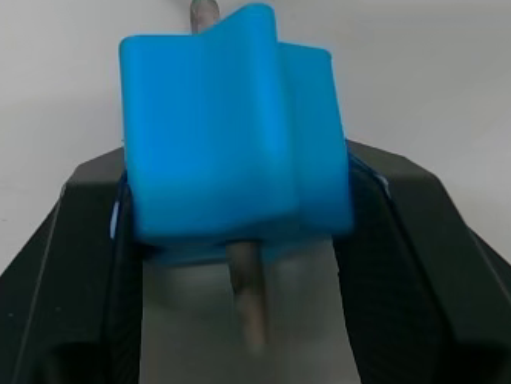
Prompt: the blue block how wide
Round it.
Response: 1 inch

Prompt: So how far away from us is the blue block in this picture? Round it.
Response: 3 inches

